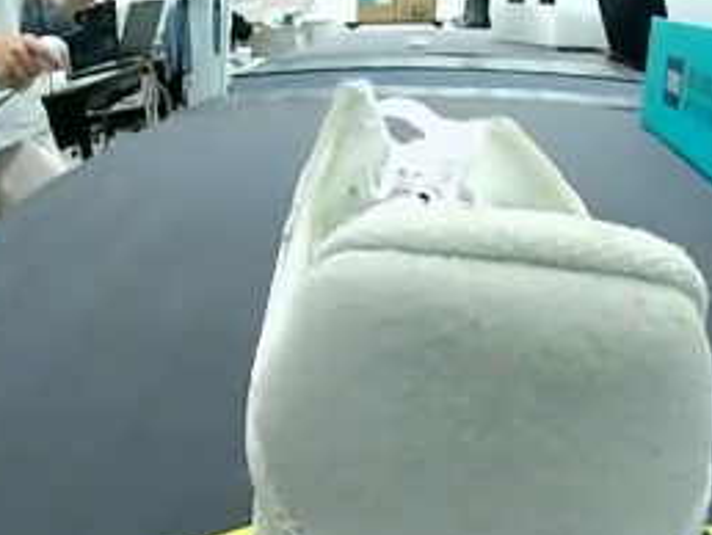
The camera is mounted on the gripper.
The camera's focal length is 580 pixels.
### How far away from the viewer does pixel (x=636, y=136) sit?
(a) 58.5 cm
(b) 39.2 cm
a

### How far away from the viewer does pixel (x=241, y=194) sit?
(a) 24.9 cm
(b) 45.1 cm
b

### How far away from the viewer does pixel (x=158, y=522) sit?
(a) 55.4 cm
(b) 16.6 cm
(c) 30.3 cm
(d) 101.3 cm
b

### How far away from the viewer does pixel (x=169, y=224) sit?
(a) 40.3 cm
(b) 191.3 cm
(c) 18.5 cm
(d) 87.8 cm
a

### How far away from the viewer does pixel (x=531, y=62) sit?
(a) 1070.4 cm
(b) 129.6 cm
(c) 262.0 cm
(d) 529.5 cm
b

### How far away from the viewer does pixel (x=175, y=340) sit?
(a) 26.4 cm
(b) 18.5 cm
a

